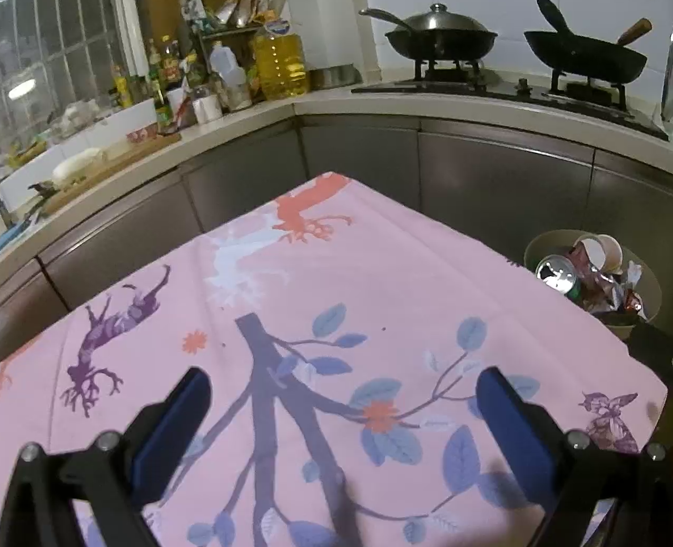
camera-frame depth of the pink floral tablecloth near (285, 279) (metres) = 0.363
